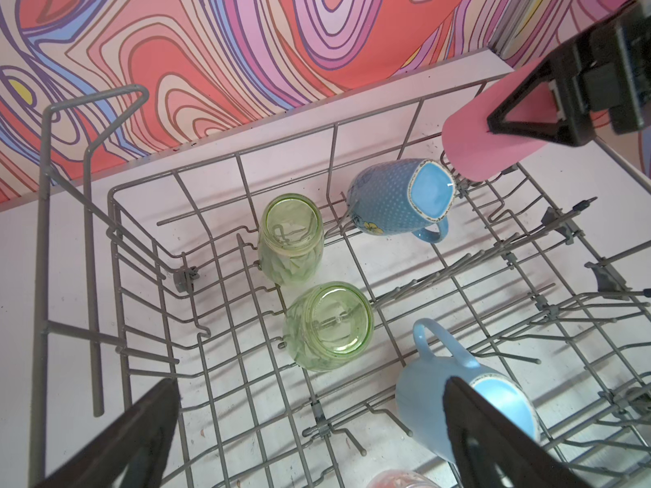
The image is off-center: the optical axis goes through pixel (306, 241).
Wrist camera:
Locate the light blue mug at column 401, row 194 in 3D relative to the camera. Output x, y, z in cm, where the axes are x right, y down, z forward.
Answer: (8.4, -3.9, 25.1)
